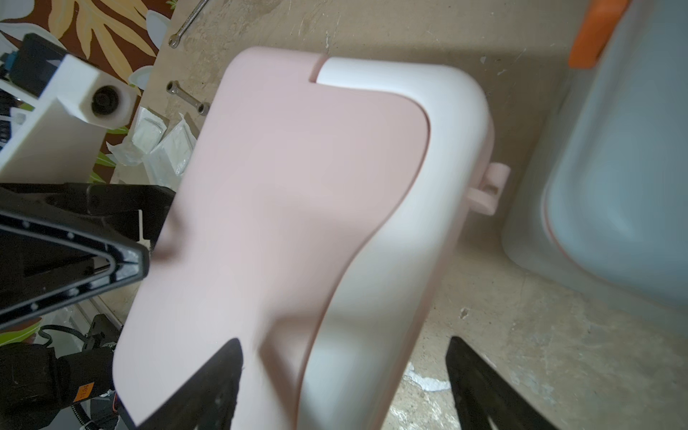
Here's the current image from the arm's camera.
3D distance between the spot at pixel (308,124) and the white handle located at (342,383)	10 cm
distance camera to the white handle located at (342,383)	9 cm
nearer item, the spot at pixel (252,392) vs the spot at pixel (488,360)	the spot at pixel (252,392)
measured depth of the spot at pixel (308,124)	11 cm
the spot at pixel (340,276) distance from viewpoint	9 cm
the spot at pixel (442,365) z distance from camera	21 cm
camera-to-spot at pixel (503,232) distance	20 cm
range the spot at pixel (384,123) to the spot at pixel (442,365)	20 cm
